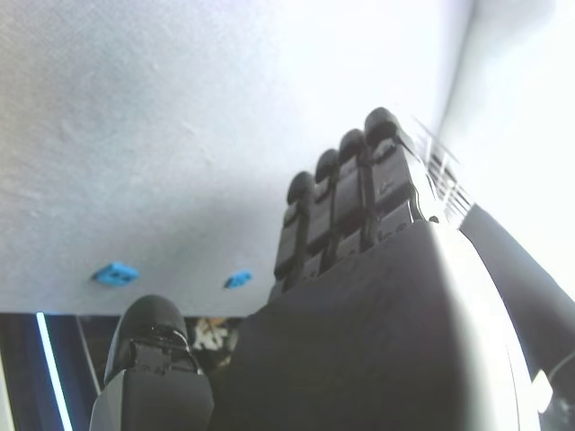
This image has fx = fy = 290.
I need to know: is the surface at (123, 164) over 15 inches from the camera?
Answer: No
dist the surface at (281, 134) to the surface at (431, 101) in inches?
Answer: 10.5
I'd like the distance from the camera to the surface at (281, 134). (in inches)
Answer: 12.5
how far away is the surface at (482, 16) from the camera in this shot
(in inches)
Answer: 13.3
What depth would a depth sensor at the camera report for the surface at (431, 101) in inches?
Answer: 17.6
